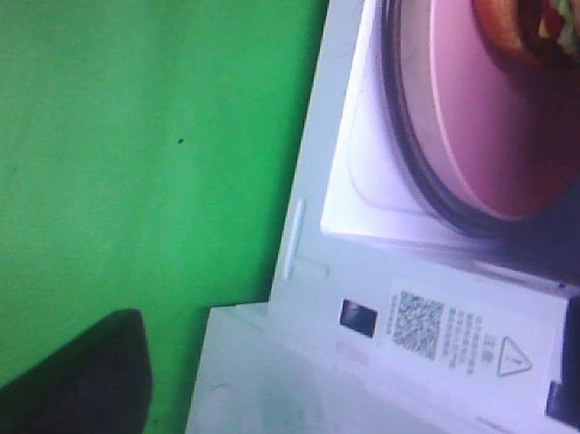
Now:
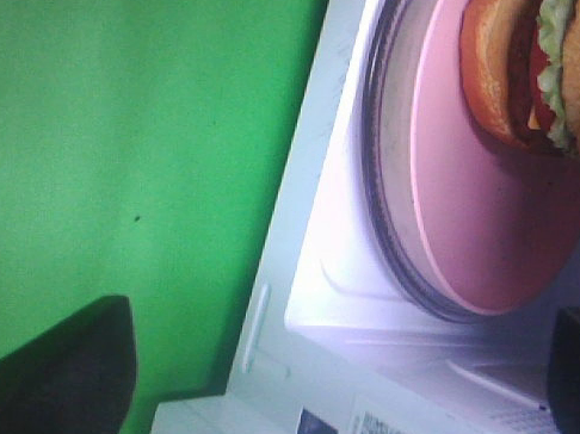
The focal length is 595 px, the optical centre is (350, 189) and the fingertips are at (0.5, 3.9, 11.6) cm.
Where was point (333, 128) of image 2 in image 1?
[355, 48]
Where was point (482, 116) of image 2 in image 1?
[494, 31]
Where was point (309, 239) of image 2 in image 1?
[339, 151]
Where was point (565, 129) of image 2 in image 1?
[573, 33]
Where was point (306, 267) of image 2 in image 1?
[337, 179]
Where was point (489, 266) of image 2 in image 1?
[508, 177]
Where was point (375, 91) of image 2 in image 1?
[393, 9]
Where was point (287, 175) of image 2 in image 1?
[314, 95]
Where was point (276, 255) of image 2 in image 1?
[308, 171]
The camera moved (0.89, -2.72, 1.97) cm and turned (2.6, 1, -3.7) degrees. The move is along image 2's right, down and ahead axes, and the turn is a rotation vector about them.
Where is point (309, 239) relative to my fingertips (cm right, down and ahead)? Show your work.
In image 1: (339, 151)
Lens distortion: small
Corrected for the turn = (339, 151) rotated by (-2.6, -1, 3.7) degrees = (330, 177)
Shift in y = 177 - 239 = -62 px
Pixels from centre = 177 - 189 = -12 px
Depth = (focal length · move down - pixels from centre · move ahead) / shift = (595 · (-2.72) - (-12) · 1.97) / (-62) = (-1618.4 - (-23.64)) / (-62) = -1594.76 / (-62) = 25.7 cm
Right of the camera = (x - centre x) · depth / focal length = (309 - 350) · 25.7 / 595 = -1.8 cm
Down from the camera = (y - centre y) · depth / focal length = (239 - 189) · 25.7 / 595 = 2.2 cm
From the fingertips = (right, down, depth) - fingertips = (-1.8, 2.2, 25.7) - (0.5, 3.9, 11.6) = (-2.3, -1.7, 14.1) cm
If I closed now, would that point be between the fingertips? no
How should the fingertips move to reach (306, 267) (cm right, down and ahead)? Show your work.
In image 1: (337, 179)
Lens distortion: small
Corrected for the turn = (337, 179) rotated by (-2.6, -1, 3.7) degrees = (326, 205)
Shift in y = 205 - 267 = -62 px
Pixels from centre = 205 - 189 = 16 px
Depth = (focal length · move down - pixels from centre · move ahead) / shift = (595 · (-2.72) - 16 · 1.97) / (-62) = (-1618.4 - 31.52) / (-62) = -1649.92 / (-62) = 26.6 cm
Right of the camera = (x - centre x) · depth / focal length = (306 - 350) · 26.6 / 595 = -2.0 cm
Down from the camera = (y - centre y) · depth / focal length = (267 - 189) · 26.6 / 595 = 3.5 cm
From the fingertips = (right, down, depth) - fingertips = (-2.0, 3.5, 26.6) - (0.5, 3.9, 11.6) = (-2.5, -0.4, 15.0) cm
If I closed now, would that point be between the fingertips? no
